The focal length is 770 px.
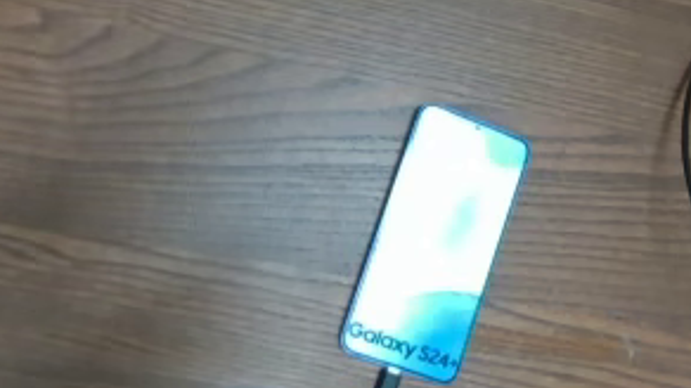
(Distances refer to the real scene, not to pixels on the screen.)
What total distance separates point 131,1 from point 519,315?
301 millimetres

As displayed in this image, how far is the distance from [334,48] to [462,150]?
3.90 inches

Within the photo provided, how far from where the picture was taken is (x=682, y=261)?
1.661ft

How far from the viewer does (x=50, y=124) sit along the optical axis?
0.431 meters

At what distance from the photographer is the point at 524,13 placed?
494mm

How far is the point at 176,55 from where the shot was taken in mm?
448

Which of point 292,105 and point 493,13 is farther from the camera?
point 493,13

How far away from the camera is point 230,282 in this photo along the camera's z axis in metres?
0.446

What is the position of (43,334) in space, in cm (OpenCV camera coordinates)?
(-16.7, 7.8, 42.3)

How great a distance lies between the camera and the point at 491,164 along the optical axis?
1.552 ft

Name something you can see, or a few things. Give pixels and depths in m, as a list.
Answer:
- phone [436,244]: 0.464 m

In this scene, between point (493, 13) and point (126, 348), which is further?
point (493, 13)

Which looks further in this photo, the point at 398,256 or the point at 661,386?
the point at 661,386

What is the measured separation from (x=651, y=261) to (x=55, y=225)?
0.370 m

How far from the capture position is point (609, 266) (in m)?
0.495

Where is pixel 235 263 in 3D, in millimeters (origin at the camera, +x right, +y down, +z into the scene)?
(-64, 41, 447)

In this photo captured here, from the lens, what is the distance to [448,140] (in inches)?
18.45

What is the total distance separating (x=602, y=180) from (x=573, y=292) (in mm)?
74
